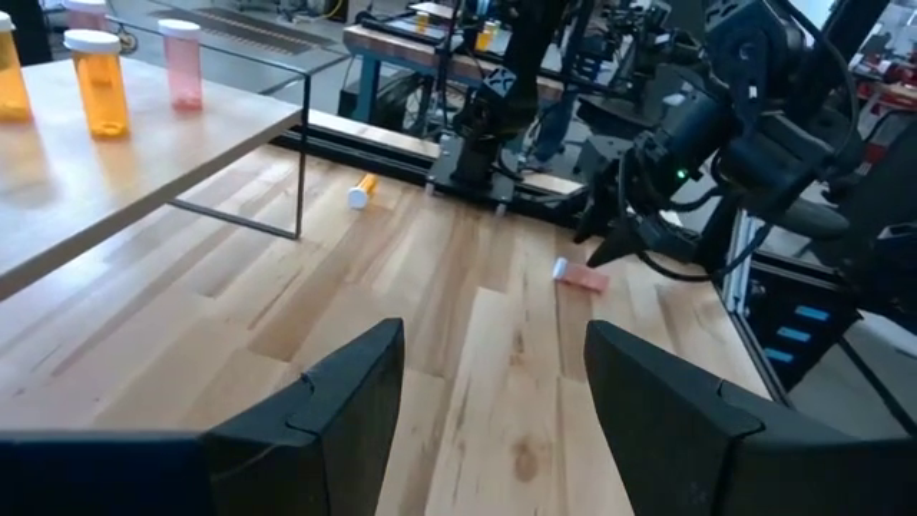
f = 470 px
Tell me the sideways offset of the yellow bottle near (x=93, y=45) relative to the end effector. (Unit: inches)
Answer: 9.1 left
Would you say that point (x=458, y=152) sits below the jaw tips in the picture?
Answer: no
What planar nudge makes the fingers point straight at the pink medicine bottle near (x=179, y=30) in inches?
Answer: 8.7 left, then 4.0 up
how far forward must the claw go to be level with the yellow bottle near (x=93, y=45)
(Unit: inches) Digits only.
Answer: 8.1
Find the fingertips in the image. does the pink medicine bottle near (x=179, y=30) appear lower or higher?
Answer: higher
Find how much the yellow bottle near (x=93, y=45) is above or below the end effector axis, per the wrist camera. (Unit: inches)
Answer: 3.3 up
